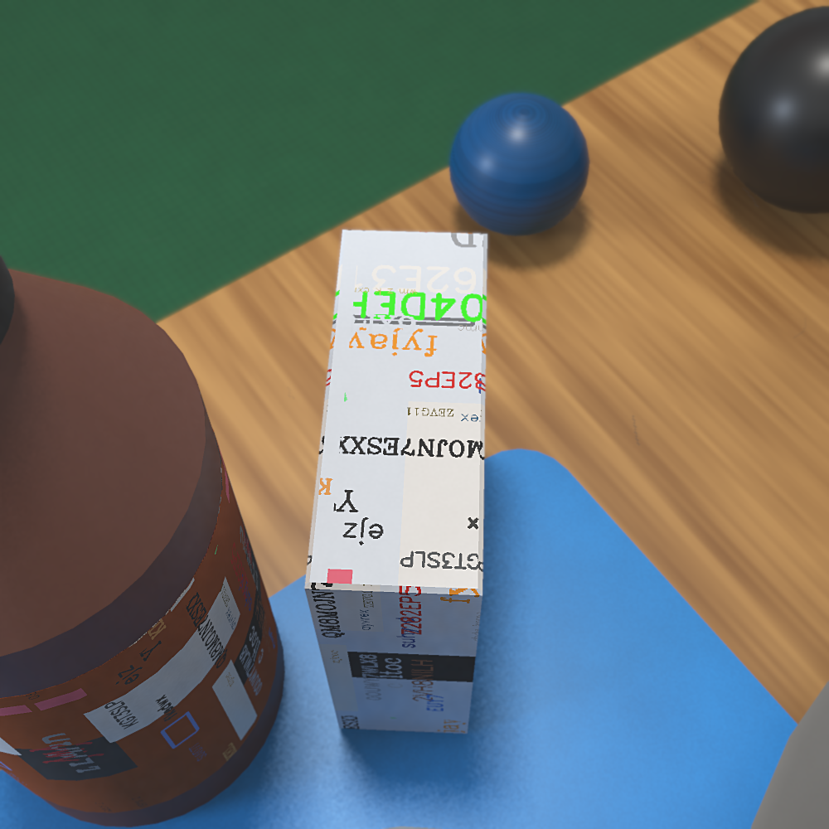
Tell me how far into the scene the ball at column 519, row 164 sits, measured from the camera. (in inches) 11.5 inches.
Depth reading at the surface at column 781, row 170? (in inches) 11.6 inches.
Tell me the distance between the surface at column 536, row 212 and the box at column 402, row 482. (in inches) 5.4 inches.
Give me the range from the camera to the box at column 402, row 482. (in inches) 7.3 inches.
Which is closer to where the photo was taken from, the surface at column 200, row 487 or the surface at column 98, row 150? The surface at column 200, row 487.
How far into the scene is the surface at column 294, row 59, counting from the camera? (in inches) 63.0 inches.
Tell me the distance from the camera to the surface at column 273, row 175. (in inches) 58.2 inches.
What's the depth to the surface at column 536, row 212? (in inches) 11.8 inches.
